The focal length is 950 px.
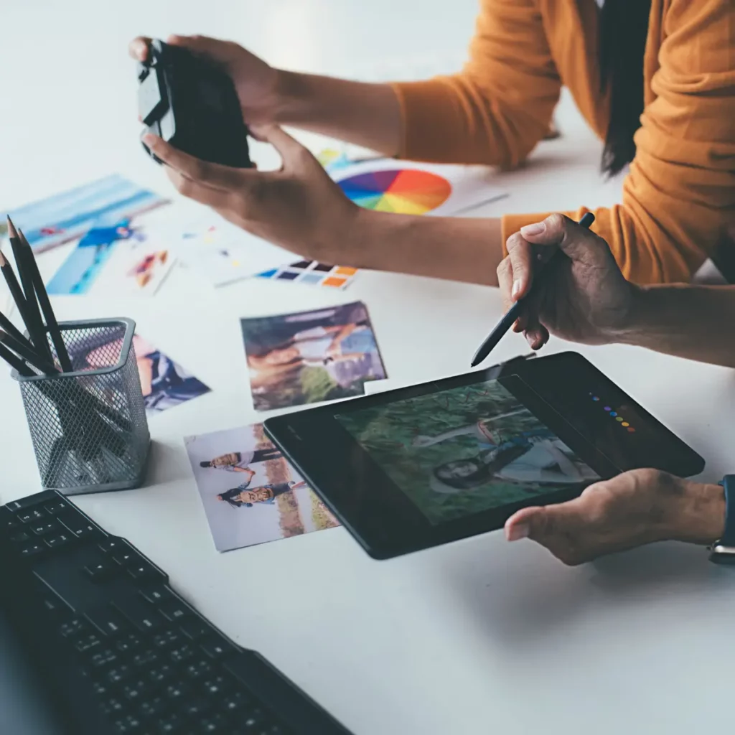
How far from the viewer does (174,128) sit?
1019 mm

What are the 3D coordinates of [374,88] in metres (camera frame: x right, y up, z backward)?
(0.01, 0.38, -1.31)

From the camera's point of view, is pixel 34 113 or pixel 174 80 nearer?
pixel 174 80

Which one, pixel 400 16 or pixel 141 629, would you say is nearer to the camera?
pixel 141 629

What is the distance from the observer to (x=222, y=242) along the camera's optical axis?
113 centimetres

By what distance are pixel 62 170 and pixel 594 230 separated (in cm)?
73

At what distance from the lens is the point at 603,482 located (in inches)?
27.5

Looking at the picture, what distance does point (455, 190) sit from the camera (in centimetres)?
125

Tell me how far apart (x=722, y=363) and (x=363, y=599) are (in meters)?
0.43

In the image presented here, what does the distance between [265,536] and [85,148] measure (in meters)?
0.84

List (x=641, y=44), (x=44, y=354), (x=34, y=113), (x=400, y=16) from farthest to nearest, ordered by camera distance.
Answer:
(x=400, y=16), (x=34, y=113), (x=641, y=44), (x=44, y=354)

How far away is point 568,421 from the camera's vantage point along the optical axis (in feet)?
2.54

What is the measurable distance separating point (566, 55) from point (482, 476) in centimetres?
72

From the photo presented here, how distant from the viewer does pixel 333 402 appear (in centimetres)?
86

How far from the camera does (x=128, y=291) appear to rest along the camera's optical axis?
1.05 meters

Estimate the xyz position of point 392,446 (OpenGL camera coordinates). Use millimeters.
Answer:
(20, -61, -741)

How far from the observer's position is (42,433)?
0.77 meters

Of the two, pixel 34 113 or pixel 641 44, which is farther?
pixel 34 113

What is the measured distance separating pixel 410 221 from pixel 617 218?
0.22 m

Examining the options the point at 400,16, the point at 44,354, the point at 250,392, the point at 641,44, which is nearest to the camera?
the point at 44,354

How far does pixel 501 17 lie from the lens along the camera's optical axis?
126cm

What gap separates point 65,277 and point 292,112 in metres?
0.39

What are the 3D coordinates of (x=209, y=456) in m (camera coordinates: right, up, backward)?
(-0.14, -0.08, -0.82)
